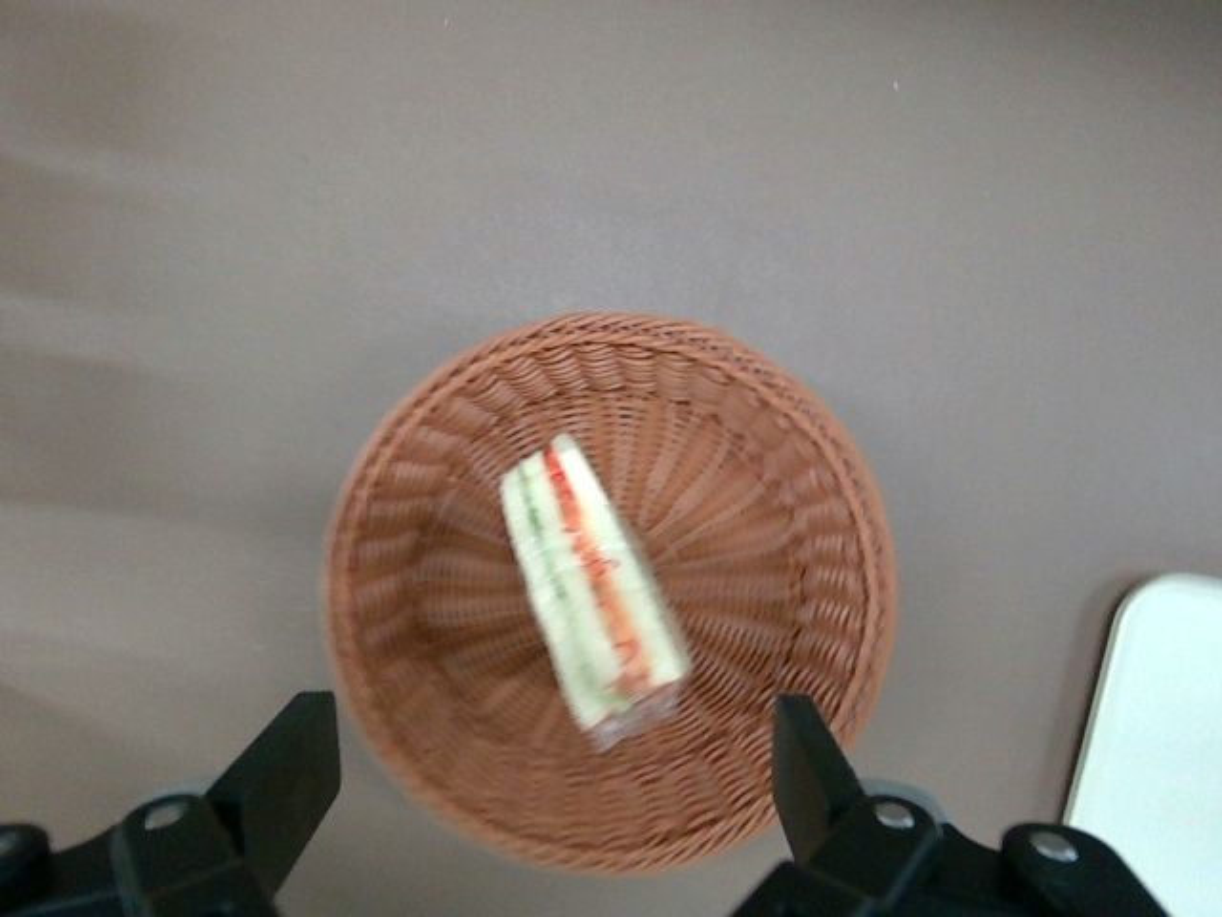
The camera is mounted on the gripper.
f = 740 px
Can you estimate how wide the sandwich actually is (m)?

around 0.054 metres

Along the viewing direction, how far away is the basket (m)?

around 0.417 metres

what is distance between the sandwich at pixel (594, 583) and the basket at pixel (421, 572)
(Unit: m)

around 0.132 metres

